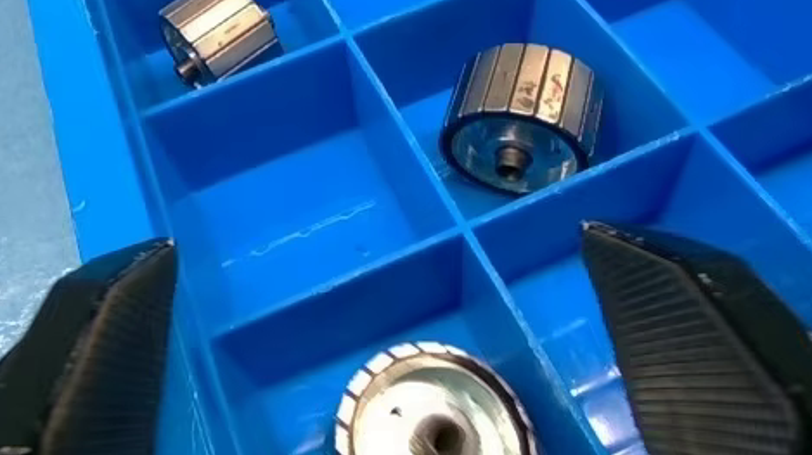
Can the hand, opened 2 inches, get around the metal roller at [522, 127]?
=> yes
